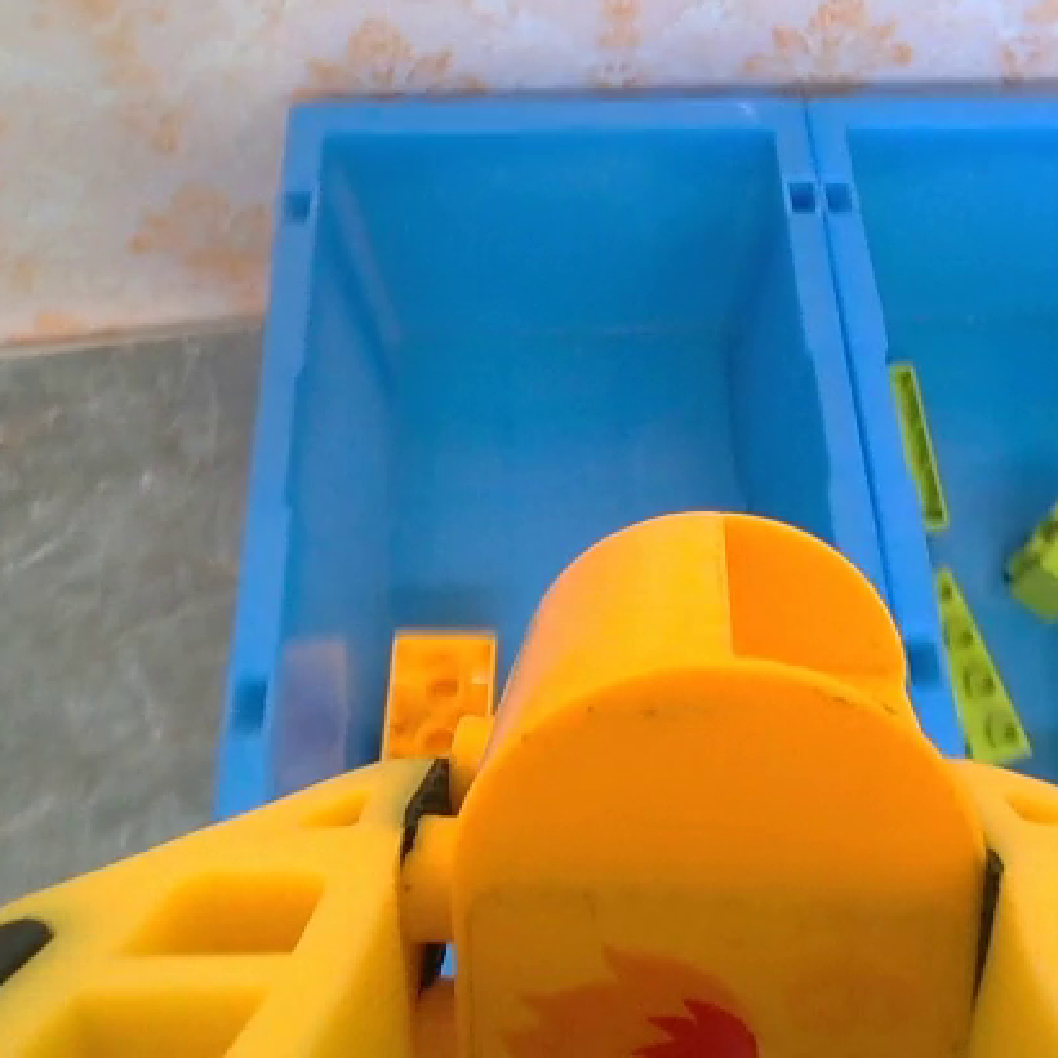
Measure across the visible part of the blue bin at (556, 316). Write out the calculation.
Actual size ≈ 15.0 cm
Opposite edges: (254, 459), (858, 446)
Size in the image = √((858 - 254)² + (459 - 446)²) = 604 px
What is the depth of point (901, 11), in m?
0.323
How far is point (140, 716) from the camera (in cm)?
32.5
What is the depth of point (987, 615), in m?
0.355
